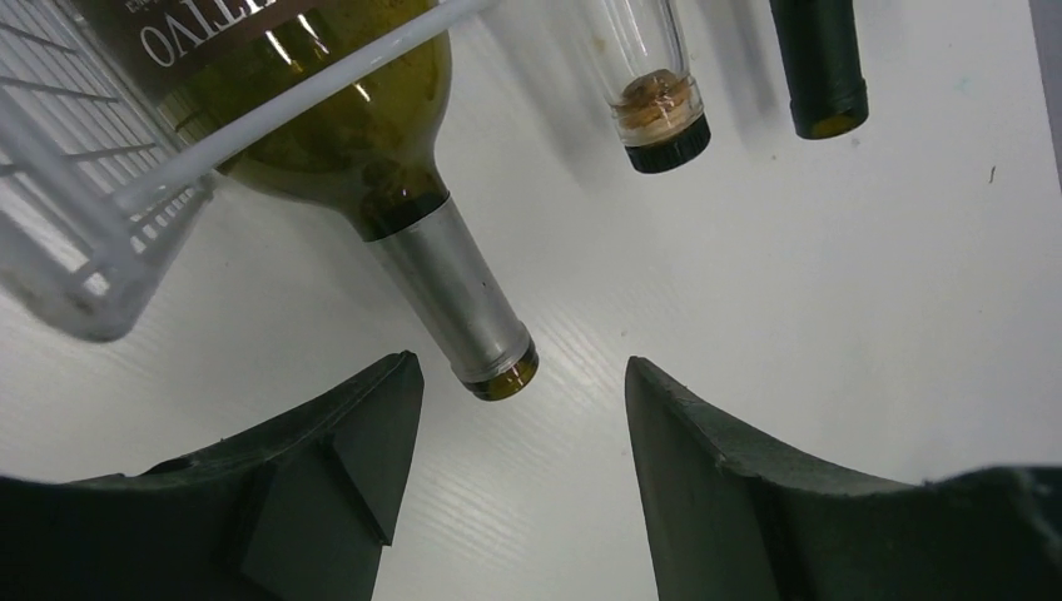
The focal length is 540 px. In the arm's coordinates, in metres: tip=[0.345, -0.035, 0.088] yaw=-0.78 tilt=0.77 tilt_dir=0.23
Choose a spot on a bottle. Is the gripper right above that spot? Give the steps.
Bottle: pixel (820, 87)
Where the gripper would land: (485, 339)
Gap right in the picture ≈ 0.155 m
Gap up in the picture ≈ 0.085 m
Picture right, in the arm's axes = (cos(yaw), sin(yaw)) = (cos(-0.78), sin(-0.78)) = (0.711, -0.703)
Picture up, in the arm's axes = (-sin(yaw), cos(yaw)) = (0.703, 0.711)
Move = gap right × picture right + gap up × picture up = 0.155 × (0.711, -0.703) + 0.085 × (0.703, 0.711) = (0.170, -0.049) m
New position = tip + move = (0.345, -0.035) + (0.170, -0.049) = (0.515, -0.084) m
Length of the move = √(0.170² + (-0.049)²) = 0.177 m
Lined up (within 0.02 m)? 0.177 ≥ 0.02, so no
